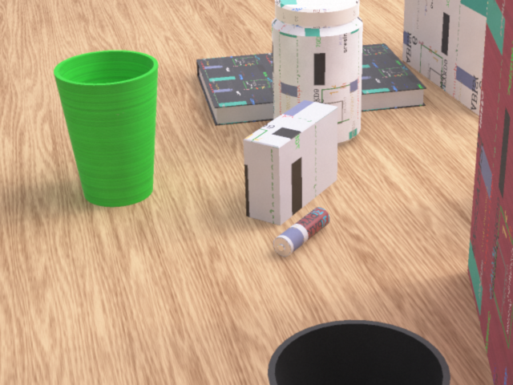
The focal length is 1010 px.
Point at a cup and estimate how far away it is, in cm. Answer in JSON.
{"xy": [111, 123], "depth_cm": 69.6}
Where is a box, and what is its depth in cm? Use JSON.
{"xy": [290, 161], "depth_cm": 69.1}
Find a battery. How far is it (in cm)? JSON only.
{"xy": [301, 232], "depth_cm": 66.6}
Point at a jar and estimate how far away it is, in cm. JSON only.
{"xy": [319, 58], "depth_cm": 77.4}
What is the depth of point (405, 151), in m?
0.805
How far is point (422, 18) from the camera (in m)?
0.941
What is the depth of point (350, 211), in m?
0.717
